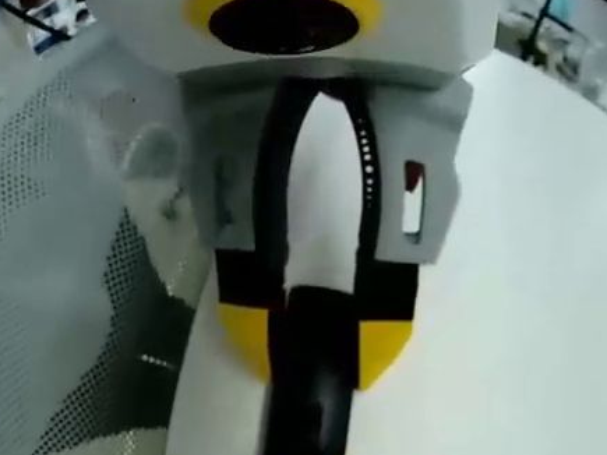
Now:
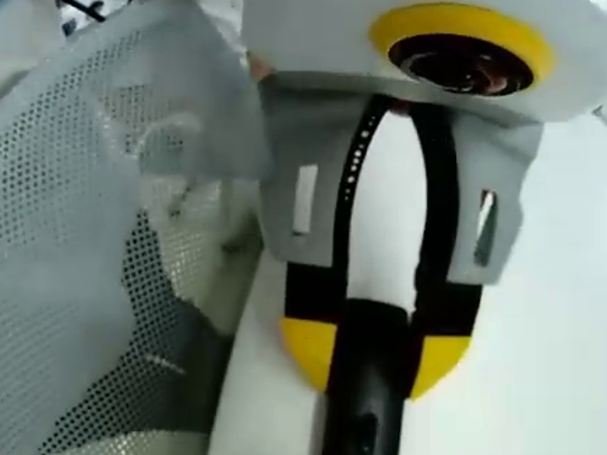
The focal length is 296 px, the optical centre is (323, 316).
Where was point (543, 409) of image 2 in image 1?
[512, 398]
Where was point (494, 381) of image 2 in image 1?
[452, 369]
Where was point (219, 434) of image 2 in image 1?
[176, 424]
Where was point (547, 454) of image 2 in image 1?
[520, 446]
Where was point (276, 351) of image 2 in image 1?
[224, 344]
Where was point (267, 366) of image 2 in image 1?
[216, 359]
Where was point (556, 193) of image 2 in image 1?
[527, 172]
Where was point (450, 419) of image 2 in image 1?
[402, 409]
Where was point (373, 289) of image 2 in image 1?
[319, 280]
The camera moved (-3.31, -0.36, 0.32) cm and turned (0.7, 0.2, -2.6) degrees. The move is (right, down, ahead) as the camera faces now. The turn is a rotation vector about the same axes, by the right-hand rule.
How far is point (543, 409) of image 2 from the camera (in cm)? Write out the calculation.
Same point in image 1: (512, 398)
Lens distortion: too large to triangulate
Depth ≈ 16.0 cm
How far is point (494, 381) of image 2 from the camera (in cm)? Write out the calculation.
Same point in image 1: (452, 369)
Lens distortion: too large to triangulate
Depth ≈ 16.6 cm
